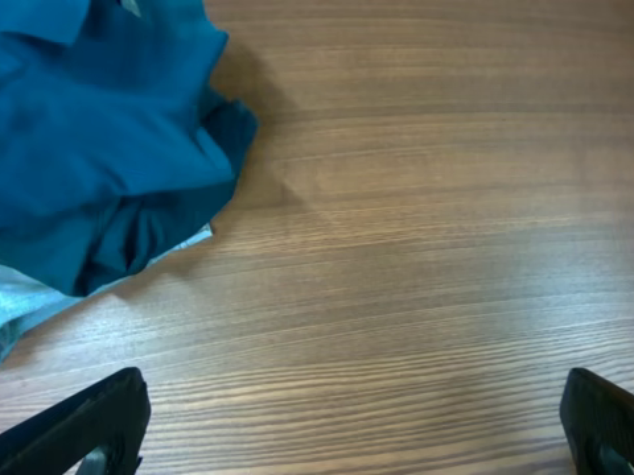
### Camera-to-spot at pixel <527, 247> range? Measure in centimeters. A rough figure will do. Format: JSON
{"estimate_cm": 48}

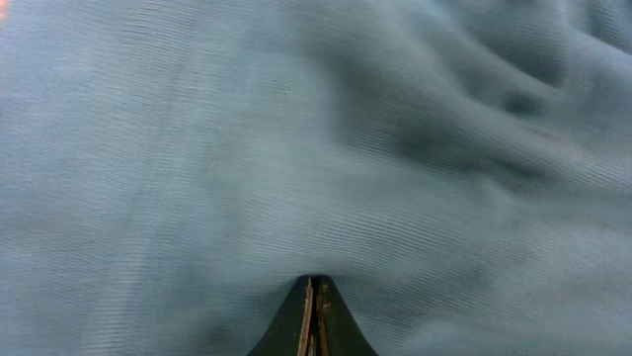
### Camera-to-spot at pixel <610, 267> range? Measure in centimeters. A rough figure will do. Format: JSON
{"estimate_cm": 11}

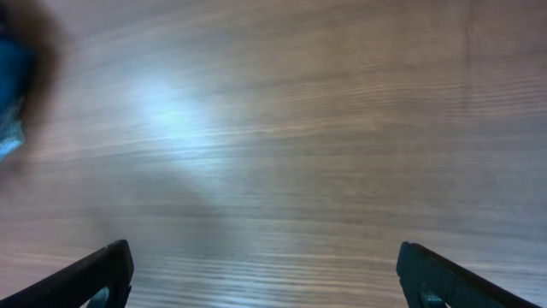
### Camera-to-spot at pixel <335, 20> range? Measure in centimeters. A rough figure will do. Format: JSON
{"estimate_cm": 26}

